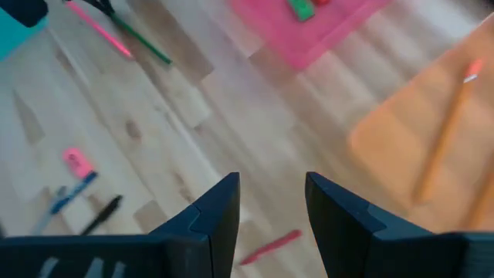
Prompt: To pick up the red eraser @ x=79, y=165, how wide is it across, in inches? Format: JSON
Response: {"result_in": 1.1}

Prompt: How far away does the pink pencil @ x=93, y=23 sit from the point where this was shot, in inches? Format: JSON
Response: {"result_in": 16.1}

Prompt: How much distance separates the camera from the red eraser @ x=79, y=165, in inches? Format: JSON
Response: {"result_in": 14.6}

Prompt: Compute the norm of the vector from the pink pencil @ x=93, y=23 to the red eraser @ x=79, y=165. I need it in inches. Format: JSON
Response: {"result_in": 9.2}

